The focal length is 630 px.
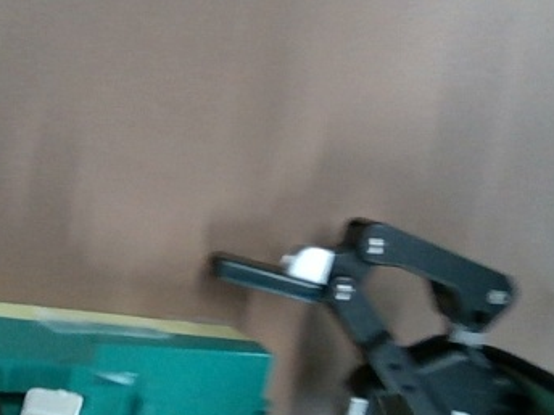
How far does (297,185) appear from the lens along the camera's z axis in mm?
248

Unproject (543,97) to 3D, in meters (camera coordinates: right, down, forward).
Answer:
(0.138, -0.058, 0.332)

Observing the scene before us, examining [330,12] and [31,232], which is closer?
[31,232]

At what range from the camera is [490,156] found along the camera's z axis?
31.5cm

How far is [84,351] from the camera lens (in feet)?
0.55

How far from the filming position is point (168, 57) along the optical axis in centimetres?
20.7

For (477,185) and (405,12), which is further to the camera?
(477,185)

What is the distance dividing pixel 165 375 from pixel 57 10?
11.6 cm

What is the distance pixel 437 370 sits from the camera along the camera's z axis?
0.689ft

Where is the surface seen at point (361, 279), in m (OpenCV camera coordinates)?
(0.028, 0.024, 0.214)

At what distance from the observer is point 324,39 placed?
0.24 metres

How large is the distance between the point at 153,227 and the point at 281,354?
8.1 centimetres

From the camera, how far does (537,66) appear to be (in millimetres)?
325

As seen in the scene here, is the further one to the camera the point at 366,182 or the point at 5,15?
the point at 366,182

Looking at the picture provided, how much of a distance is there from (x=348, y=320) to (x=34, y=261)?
0.10 meters

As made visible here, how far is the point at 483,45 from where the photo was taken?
0.30 meters

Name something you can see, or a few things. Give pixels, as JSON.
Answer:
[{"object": "switch", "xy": [84, 390]}]

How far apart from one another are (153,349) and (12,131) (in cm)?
7.9
